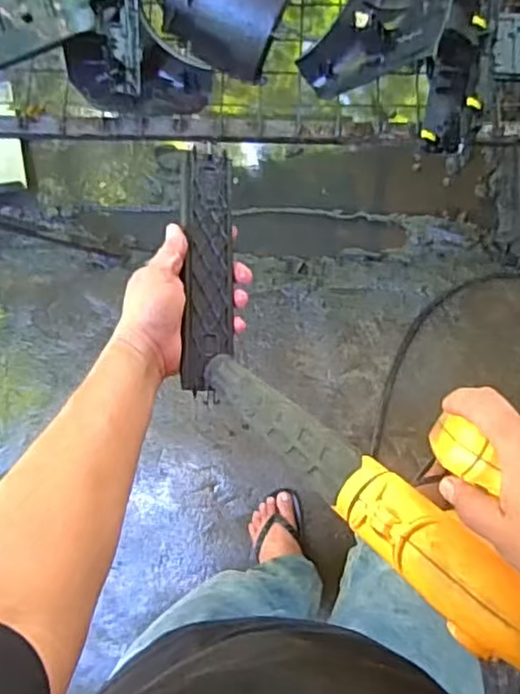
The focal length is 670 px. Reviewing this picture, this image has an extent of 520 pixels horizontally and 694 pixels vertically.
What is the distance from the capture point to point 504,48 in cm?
91.4

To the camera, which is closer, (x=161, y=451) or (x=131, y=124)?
(x=131, y=124)

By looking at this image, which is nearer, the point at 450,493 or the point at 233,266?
the point at 450,493

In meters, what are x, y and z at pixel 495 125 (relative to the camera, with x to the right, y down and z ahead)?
(0.318, -0.298, 0.908)

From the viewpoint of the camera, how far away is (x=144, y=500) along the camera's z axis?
145.4 cm

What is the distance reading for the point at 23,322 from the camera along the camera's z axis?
1562 millimetres

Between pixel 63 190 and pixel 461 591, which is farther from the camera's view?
pixel 63 190

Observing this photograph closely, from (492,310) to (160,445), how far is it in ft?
2.588

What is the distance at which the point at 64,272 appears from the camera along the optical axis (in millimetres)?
1573

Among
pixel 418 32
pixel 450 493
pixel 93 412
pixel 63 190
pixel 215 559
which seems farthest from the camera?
pixel 63 190

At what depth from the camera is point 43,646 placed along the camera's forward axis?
38.3cm

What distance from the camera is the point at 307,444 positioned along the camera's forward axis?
498 millimetres

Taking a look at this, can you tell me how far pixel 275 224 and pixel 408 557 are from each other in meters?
1.376

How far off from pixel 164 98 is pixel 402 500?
69.5 centimetres

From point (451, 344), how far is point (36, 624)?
122.4 cm

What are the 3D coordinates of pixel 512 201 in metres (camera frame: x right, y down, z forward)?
(0.591, -0.338, 1.568)

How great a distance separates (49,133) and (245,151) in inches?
30.24

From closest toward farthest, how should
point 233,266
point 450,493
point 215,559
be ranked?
point 450,493, point 233,266, point 215,559

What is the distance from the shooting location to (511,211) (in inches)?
61.89

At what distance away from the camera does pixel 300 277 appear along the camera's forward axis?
1.563m

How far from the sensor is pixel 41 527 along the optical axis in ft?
1.378

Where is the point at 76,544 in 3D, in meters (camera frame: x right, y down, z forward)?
(-0.119, 0.128, 0.428)

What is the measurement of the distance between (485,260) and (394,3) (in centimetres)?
73.2
